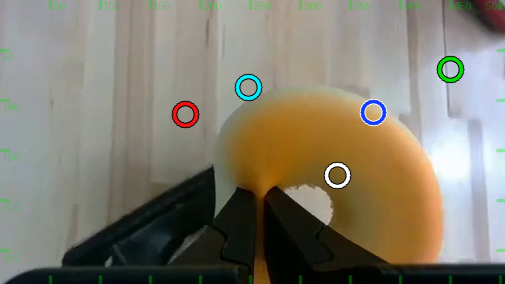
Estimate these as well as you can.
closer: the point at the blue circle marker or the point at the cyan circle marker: the point at the blue circle marker
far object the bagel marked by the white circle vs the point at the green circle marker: the point at the green circle marker
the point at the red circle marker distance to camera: 0.222 meters
